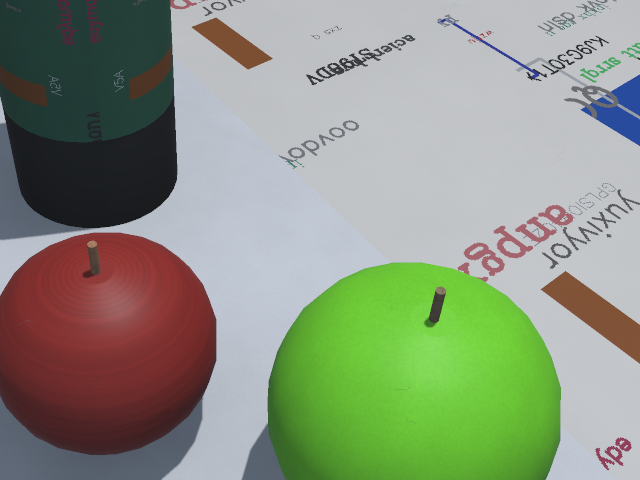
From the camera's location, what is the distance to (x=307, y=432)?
0.220 metres

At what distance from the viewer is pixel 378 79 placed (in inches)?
16.39

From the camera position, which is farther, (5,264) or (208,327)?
(5,264)

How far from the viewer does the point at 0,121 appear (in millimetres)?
374

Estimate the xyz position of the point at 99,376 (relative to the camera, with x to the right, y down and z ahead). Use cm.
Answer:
(-5.6, 3.4, 23.2)

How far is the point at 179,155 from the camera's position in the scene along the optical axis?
0.368m

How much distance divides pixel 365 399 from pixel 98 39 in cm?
14.4

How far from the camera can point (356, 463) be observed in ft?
0.698

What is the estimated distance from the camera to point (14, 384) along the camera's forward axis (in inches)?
9.37

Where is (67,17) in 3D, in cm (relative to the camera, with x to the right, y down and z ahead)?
(-7.5, -6.6, 27.4)

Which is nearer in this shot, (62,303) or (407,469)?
(407,469)

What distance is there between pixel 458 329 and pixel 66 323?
0.098 m

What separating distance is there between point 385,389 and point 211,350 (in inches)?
2.50

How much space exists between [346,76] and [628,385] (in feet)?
0.619

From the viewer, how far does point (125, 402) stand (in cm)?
23.6

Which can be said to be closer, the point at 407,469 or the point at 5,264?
the point at 407,469

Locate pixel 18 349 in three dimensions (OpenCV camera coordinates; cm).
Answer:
(-7.7, 2.8, 23.5)

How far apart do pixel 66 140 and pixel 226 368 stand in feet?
0.305

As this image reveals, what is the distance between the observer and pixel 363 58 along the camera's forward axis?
0.427 metres

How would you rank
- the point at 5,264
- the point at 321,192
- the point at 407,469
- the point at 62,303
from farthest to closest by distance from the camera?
the point at 321,192 > the point at 5,264 > the point at 62,303 > the point at 407,469

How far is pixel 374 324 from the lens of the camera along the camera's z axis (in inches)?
8.71

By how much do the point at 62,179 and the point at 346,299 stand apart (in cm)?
13.5

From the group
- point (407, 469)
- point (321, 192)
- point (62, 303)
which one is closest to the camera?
point (407, 469)
